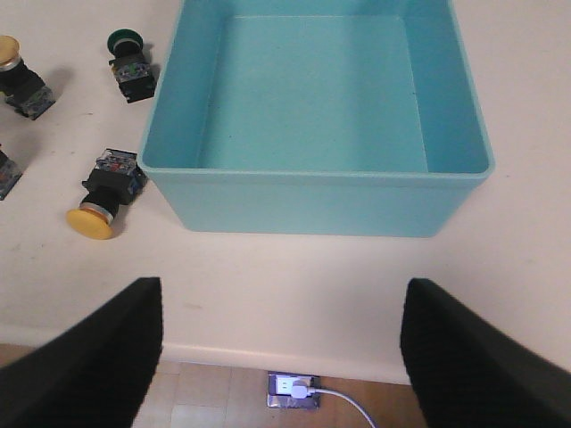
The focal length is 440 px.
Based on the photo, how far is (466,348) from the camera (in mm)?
84

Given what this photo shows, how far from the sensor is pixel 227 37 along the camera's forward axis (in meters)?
0.510

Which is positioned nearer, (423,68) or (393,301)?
(393,301)

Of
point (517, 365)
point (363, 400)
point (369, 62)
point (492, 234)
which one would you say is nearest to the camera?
point (517, 365)

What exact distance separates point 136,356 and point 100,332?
0.057 ft

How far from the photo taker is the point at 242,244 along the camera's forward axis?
378mm

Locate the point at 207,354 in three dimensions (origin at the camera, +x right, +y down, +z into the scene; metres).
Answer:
(-0.057, 0.114, 0.333)

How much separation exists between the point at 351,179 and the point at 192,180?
10.9 centimetres

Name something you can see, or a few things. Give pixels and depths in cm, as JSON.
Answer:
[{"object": "box", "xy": [311, 201], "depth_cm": 32.4}]

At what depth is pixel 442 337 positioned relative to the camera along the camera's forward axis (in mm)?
93

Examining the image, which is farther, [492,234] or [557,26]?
[557,26]

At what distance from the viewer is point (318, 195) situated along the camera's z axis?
1.033ft

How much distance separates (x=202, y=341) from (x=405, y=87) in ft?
1.051

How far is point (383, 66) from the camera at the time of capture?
0.479 metres

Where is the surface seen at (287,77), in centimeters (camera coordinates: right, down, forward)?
(0.5, -13.7, 47.6)

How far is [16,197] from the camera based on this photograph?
0.406m

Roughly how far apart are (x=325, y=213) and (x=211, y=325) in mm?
124

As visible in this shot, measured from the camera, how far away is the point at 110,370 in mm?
85
